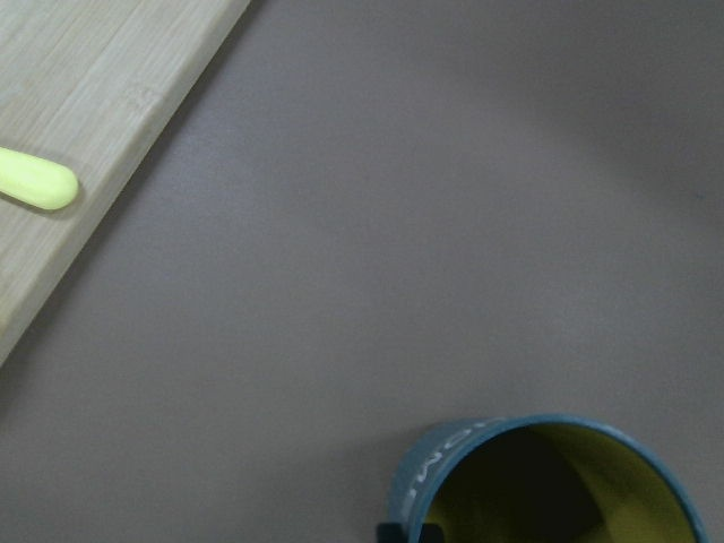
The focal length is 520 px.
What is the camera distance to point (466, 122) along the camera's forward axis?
0.936 ft

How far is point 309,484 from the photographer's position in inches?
9.35

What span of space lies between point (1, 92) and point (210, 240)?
126 mm

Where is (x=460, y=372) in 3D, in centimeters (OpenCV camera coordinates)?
(4.7, 5.0, 25.3)

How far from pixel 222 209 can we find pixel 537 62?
194 mm

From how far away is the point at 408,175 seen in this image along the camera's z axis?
0.28 m

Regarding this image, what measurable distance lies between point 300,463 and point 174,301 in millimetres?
97

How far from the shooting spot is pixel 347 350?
25.3 centimetres

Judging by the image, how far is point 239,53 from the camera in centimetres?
28.8

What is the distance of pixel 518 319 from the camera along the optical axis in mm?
261

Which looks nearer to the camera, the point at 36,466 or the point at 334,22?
the point at 36,466

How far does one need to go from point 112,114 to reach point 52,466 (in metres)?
0.17

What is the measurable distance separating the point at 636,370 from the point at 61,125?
0.31 metres

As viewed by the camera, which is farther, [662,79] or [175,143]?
[662,79]

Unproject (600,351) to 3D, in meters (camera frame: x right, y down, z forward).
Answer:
(0.117, 0.040, 0.259)

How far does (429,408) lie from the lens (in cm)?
24.8

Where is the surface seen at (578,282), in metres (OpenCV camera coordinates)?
(0.110, 0.006, 0.267)

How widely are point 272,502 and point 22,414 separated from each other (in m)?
0.12

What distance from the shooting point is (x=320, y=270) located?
261 mm

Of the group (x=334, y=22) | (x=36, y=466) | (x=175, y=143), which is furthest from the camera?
(x=334, y=22)

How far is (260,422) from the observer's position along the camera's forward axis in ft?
0.80

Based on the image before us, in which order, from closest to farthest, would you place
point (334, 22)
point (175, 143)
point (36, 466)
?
point (36, 466) → point (175, 143) → point (334, 22)

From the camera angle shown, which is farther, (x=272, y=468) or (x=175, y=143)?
(x=175, y=143)
